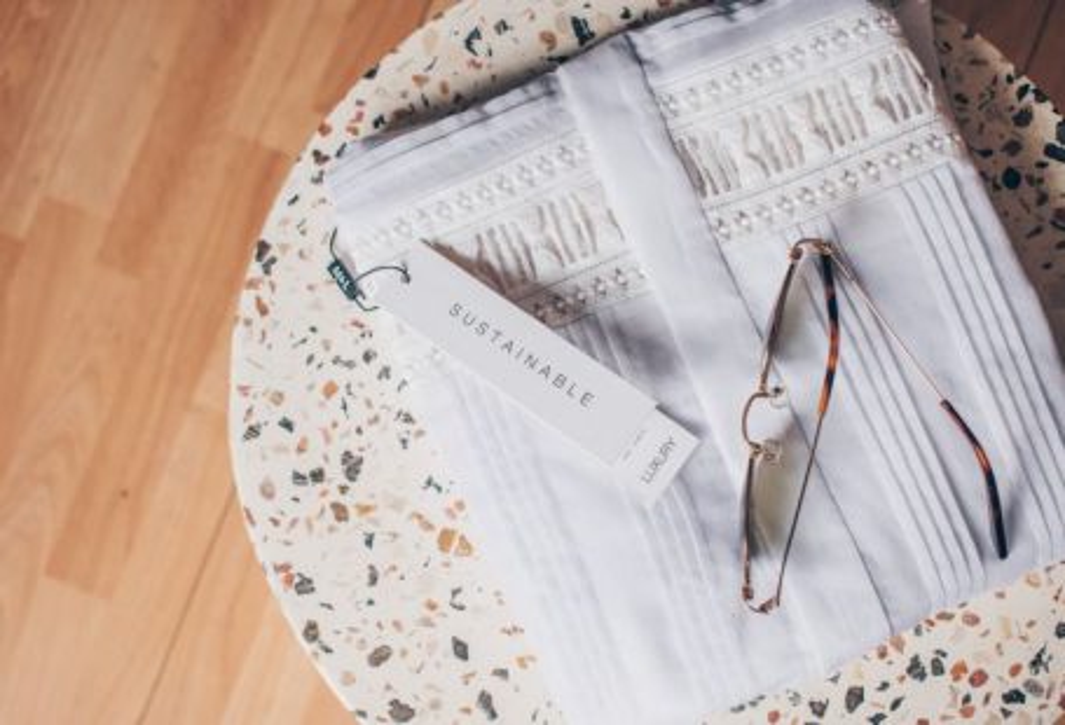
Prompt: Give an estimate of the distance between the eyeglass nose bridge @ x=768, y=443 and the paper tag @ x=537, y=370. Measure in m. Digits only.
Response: 0.089

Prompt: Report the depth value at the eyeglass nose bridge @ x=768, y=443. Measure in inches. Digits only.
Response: 22.7

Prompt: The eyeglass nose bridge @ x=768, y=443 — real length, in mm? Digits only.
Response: 26

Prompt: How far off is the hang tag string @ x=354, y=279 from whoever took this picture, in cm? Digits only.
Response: 60.8

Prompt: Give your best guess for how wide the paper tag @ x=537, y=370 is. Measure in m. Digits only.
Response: 0.028

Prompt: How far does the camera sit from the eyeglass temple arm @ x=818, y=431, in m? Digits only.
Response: 0.578

